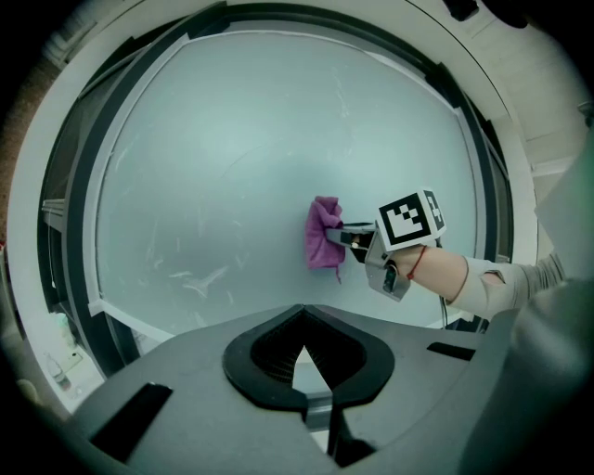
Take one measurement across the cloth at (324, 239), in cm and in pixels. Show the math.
Actual size ≈ 13.5 cm
Edge pixels: (324, 198), (324, 267)
Size in the image = 267 - 198 = 69 px
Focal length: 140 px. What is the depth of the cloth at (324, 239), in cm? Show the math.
Distance = focal length · actual size / size in the image = 140 · 13.5 / 69 = 27.4 cm
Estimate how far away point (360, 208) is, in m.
0.31
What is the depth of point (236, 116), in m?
0.27
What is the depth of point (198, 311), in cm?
26.6
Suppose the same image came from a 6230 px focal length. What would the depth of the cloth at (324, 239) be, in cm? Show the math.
Distance = focal length · actual size / size in the image = 6230 · 13.5 / 69 = 1218.9 cm
